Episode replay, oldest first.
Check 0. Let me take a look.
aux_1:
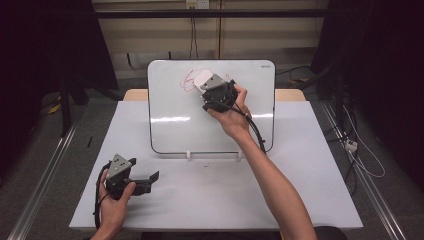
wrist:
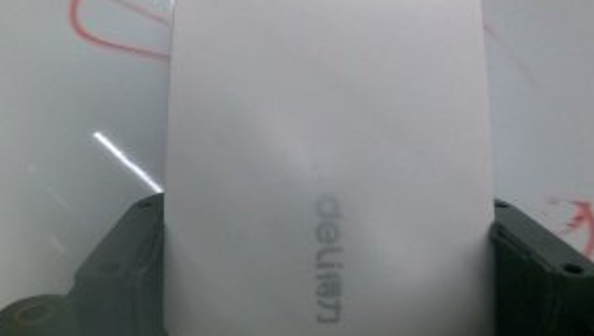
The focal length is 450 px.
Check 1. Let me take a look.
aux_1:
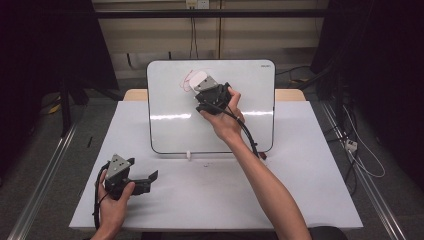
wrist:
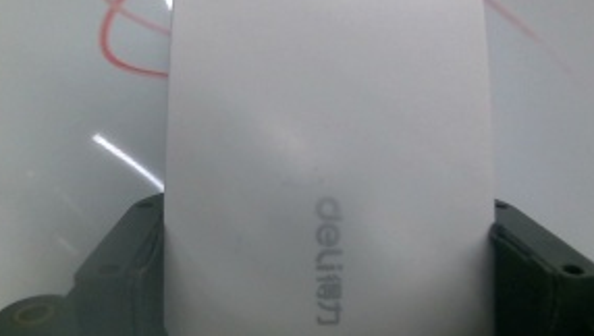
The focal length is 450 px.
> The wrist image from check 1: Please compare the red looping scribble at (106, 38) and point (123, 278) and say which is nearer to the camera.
point (123, 278)
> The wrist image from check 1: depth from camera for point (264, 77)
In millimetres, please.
84
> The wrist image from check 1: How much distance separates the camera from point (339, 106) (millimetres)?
84
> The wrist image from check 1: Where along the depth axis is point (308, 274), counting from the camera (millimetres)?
81
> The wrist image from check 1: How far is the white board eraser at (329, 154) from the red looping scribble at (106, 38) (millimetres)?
72
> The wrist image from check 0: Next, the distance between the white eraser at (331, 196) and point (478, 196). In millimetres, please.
27
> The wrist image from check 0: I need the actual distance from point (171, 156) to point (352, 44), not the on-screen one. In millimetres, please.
39
